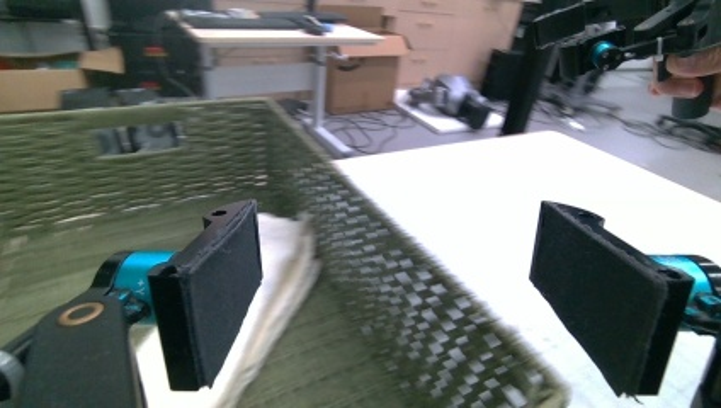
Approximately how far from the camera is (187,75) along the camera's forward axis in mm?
2241

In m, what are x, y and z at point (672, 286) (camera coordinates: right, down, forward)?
(0.052, 0.014, 0.061)

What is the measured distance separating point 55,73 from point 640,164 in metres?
3.458

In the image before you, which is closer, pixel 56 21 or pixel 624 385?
pixel 624 385

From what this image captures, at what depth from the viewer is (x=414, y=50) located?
2.917 metres

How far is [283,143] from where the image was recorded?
1.244 feet

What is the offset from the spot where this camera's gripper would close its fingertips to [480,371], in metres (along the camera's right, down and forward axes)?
(0.050, 0.076, 0.069)

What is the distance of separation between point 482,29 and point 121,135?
3345 millimetres

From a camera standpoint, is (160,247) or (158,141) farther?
(158,141)

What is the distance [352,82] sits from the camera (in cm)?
248.5

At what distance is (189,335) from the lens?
67 millimetres

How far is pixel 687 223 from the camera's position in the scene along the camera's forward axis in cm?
51.6

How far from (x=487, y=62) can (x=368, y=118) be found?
147.8cm

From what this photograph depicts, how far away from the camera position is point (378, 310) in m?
0.264

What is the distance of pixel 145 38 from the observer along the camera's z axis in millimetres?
2291

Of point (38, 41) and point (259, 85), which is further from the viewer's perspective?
point (38, 41)

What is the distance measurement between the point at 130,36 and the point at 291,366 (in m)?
2.686

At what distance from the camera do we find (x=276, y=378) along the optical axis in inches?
10.23

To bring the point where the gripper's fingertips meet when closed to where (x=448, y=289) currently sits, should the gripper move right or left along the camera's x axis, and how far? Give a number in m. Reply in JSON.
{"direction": "right", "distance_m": 0.036}

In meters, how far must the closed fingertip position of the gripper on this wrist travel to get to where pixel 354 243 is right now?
0.166

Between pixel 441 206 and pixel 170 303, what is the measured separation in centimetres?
44.5

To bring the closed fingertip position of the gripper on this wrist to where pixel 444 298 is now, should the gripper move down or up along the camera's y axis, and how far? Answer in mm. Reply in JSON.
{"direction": "down", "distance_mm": 43}

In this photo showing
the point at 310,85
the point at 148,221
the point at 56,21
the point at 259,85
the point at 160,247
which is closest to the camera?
the point at 160,247

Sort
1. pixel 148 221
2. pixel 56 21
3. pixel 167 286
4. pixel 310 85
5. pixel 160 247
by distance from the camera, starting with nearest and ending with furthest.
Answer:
pixel 167 286 → pixel 160 247 → pixel 148 221 → pixel 310 85 → pixel 56 21

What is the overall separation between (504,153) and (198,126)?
50.6 centimetres

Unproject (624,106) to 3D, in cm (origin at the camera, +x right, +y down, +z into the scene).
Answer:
(244.7, -90.7, 339.2)

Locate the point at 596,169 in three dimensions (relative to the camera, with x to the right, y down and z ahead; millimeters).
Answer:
(416, -62, 649)
